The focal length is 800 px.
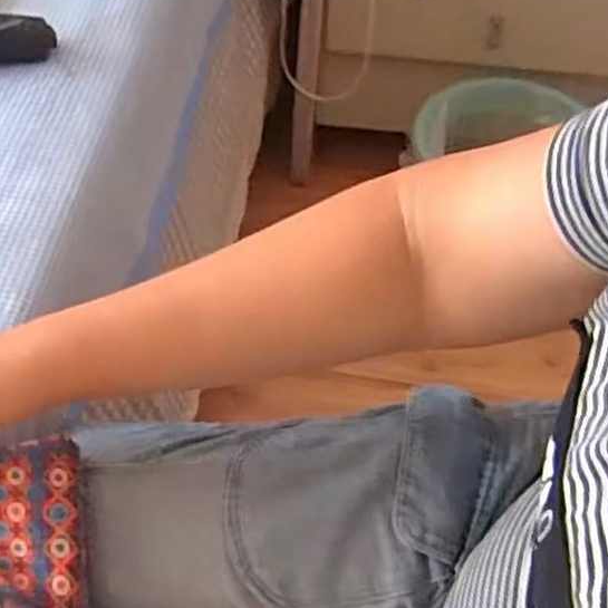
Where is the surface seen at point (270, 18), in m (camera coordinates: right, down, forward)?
(-0.045, -0.376, 1.074)

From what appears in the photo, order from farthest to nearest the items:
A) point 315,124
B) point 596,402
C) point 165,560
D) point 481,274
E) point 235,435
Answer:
point 315,124, point 235,435, point 165,560, point 481,274, point 596,402

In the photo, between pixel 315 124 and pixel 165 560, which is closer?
pixel 165 560

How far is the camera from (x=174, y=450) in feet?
1.50

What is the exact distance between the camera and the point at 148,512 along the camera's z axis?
435 millimetres

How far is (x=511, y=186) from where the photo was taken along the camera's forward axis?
37.4 centimetres

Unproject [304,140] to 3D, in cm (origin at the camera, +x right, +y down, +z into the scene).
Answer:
(-0.1, -25.3, 125.7)

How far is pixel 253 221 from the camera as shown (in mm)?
1296

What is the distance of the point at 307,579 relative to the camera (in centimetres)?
42.6

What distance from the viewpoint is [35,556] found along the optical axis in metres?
0.41

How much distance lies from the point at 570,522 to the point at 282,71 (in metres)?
0.98

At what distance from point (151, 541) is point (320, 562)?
9.4 centimetres

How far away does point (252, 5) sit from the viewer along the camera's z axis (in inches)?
40.71

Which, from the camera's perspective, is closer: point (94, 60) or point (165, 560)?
point (165, 560)

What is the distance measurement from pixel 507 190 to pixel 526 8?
0.78 m

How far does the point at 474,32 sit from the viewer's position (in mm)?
1086

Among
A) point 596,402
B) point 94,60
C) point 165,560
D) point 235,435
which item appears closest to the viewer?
point 596,402

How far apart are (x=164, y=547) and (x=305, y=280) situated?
167 millimetres

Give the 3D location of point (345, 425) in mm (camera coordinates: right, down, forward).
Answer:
(25, 75, 488)

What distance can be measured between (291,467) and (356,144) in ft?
2.87

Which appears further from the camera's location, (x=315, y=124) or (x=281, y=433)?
(x=315, y=124)

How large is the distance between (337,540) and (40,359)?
184mm

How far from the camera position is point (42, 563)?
0.41 metres
